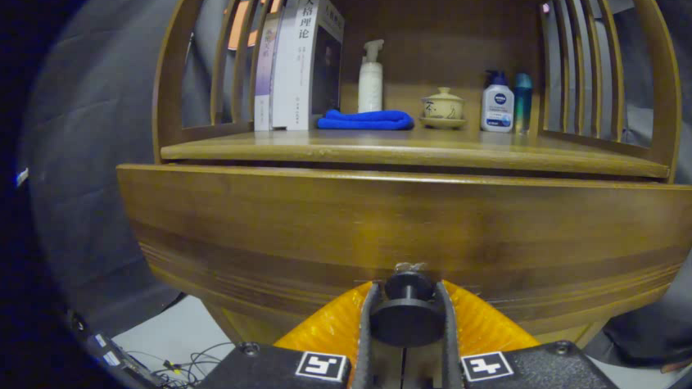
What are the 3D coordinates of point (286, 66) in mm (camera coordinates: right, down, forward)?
(-104, -218, 354)

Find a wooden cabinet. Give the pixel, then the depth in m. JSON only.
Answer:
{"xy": [413, 226], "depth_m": 0.133}

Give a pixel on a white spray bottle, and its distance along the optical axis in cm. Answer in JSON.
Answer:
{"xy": [369, 78], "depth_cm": 43.7}

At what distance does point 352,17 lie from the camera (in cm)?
43.8

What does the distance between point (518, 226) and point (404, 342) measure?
9.1 centimetres

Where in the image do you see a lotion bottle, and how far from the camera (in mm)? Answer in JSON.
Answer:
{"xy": [497, 102], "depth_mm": 398}

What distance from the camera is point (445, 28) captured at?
1.321ft

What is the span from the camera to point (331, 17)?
371 millimetres

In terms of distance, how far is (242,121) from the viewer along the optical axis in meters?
0.384

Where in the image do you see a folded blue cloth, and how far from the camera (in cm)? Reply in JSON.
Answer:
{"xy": [365, 120], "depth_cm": 36.8}

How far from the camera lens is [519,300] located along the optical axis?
132 millimetres

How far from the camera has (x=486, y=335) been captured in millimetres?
78

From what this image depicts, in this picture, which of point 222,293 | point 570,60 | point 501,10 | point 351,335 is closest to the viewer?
point 351,335

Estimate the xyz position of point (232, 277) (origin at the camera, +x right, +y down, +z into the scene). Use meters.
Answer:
(-0.093, 0.073, 0.184)

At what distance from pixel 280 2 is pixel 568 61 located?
53.8 cm

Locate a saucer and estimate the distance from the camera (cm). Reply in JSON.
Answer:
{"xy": [443, 124], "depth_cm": 40.2}

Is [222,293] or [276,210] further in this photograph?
[222,293]

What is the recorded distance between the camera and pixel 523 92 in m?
0.384

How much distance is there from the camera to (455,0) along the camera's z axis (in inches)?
14.55

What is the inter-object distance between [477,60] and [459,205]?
0.467 m

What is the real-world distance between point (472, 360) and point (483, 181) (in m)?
0.095
